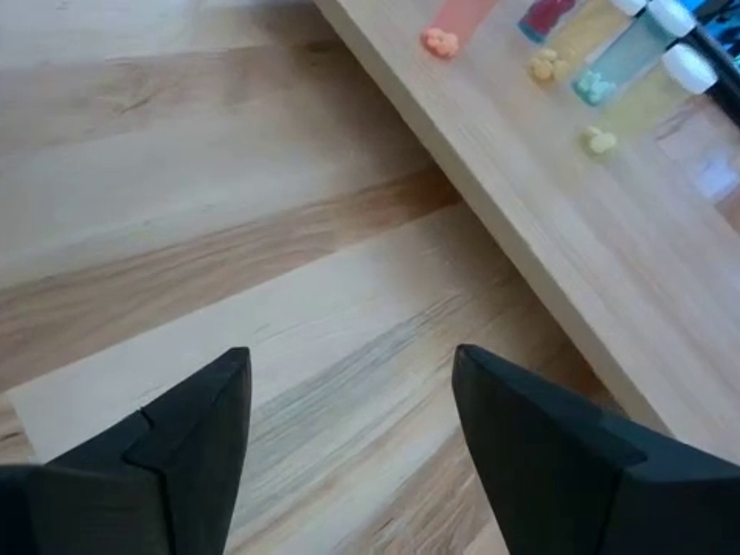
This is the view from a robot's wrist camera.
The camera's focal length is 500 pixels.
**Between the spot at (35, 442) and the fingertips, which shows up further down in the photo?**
The spot at (35, 442) is further down in the photo.

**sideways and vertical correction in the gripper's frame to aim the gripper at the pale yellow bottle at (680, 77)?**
Go 17.0 cm to the right and 6.7 cm up.

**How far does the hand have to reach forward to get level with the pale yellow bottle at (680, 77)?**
Looks like 16.2 cm.

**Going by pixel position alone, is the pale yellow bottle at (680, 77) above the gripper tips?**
Yes.

